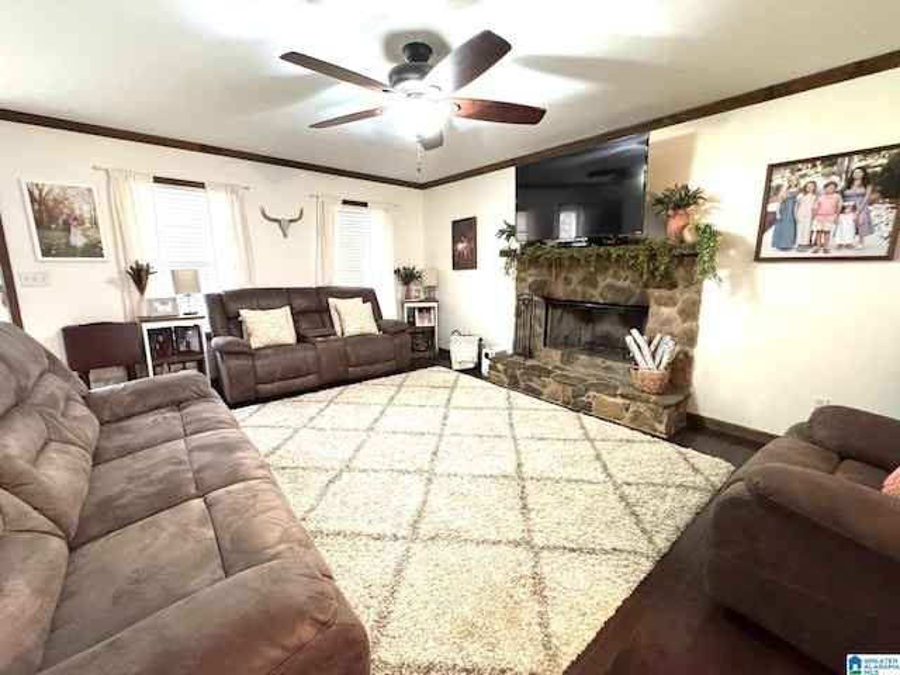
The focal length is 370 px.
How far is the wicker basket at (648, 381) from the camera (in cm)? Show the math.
Opposite edges: (631, 380), (669, 381)
Real size ≈ 29.5 cm
Size in pixels = √((669 − 631)² + (381 − 380)²) = 38 px
Distance from the camera = focal length × real size / size in pixels = 370 × 29.5 / 38 = 287.2 cm
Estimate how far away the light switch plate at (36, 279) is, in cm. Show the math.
Opposite edges: (18, 278), (51, 278)
Real size ≈ 27.1 cm
Size in pixels = 51 − 18 = 33 px
Distance from the camera = focal length × real size / size in pixels = 370 × 27.1 / 33 = 303.8 cm
